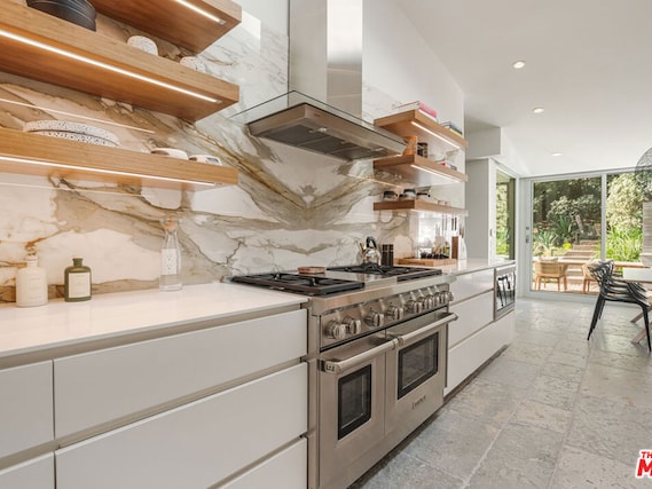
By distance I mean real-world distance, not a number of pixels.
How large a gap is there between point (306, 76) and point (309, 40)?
0.20m

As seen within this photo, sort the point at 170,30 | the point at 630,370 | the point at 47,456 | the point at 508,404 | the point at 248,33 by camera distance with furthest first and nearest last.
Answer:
the point at 630,370
the point at 508,404
the point at 248,33
the point at 170,30
the point at 47,456

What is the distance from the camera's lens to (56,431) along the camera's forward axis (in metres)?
0.75

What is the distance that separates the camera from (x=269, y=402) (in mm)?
1185

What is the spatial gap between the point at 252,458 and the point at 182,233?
988 mm

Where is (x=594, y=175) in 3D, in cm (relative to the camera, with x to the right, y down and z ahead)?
(492, -126, 634)

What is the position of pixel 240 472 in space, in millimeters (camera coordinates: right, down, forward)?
(-282, 749, 1130)

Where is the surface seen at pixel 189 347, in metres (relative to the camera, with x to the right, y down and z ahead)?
(-0.38, 0.29, 0.97)

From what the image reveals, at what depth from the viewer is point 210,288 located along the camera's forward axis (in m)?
1.57

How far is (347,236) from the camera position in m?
2.52

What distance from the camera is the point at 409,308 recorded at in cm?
179

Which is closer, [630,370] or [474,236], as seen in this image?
[630,370]

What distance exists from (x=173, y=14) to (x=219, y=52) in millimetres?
380

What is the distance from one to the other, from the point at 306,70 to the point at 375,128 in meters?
0.54

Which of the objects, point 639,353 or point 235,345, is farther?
point 639,353

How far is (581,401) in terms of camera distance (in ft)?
8.02

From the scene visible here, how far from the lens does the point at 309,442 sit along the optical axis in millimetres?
1347

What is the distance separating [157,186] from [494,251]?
17.0ft

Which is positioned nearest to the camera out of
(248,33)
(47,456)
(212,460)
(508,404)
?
(47,456)

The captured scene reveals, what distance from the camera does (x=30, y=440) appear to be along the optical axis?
72 centimetres

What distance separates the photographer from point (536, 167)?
648cm

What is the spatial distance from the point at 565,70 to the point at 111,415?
4.51 m

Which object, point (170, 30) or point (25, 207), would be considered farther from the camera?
point (170, 30)
